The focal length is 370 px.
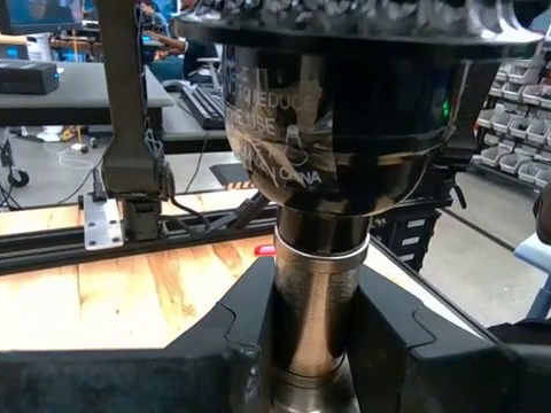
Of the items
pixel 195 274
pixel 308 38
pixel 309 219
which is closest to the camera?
pixel 308 38

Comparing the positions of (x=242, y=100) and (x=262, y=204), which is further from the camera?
(x=262, y=204)

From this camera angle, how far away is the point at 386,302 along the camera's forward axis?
0.073 meters

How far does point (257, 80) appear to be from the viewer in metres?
0.061

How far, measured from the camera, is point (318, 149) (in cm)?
6.2

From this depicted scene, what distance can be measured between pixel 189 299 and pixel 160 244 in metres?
0.104

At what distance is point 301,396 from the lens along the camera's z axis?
3.34 inches

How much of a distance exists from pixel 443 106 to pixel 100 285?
0.447m

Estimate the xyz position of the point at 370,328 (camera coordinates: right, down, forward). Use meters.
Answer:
(0.018, 0.024, 0.072)

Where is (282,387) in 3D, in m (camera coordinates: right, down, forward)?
(0.002, 0.042, 0.086)

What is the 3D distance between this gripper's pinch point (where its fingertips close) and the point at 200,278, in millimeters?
378

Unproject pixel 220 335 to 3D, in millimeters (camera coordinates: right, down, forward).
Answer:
(-9, 22, 62)

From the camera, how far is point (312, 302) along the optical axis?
0.259ft

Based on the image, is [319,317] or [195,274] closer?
[319,317]

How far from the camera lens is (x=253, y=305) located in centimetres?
7.2

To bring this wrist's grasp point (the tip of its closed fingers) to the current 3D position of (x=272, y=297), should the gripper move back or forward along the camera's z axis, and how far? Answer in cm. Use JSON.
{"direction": "back", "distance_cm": 2.8}

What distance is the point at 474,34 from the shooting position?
5.4 cm

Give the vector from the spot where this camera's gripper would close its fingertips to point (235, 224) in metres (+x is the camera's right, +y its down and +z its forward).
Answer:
(-0.070, 0.006, 0.439)

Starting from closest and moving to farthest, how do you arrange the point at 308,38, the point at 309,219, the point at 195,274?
the point at 308,38, the point at 309,219, the point at 195,274

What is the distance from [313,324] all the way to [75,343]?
35.8cm

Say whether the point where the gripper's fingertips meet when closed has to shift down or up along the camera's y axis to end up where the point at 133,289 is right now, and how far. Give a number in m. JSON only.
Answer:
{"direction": "down", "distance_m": 0.076}

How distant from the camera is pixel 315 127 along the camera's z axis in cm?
6.0

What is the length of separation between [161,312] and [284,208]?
1.232 ft

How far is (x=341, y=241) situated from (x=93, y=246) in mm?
458

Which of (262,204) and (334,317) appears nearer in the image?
(334,317)

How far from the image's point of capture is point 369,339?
2.87 inches
